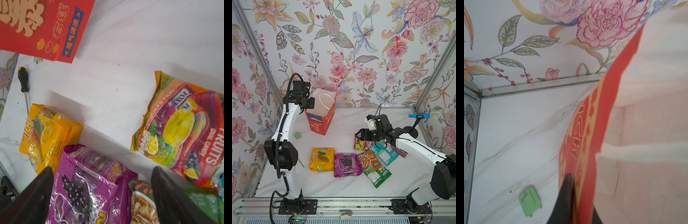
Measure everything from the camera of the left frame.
Seen from the camera, the fruit-printed packet at column 205, row 133 lies at a depth of 6.7 inches.
Relative to the end effector, the fruit-printed packet at column 205, row 133 falls on the right.
